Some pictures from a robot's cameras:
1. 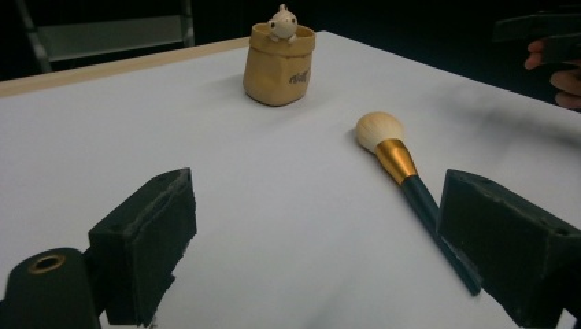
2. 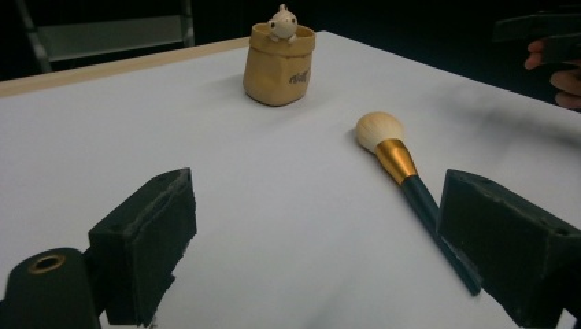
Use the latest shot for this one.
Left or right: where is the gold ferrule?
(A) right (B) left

A

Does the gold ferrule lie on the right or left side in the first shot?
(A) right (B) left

A

